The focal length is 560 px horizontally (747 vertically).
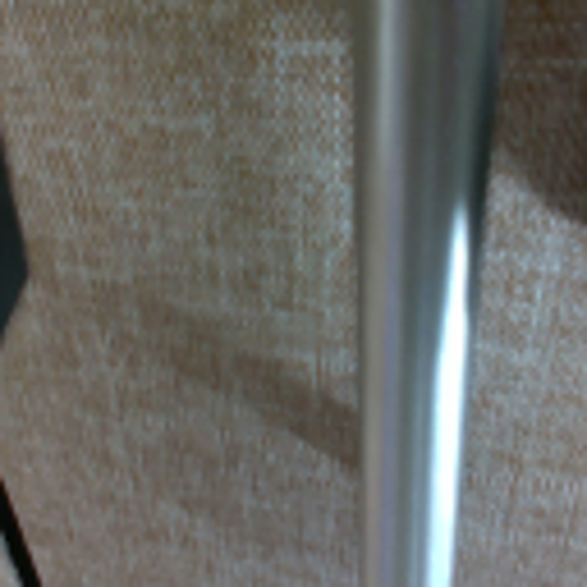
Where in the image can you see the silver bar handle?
(424, 300)

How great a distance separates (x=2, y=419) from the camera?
96 mm
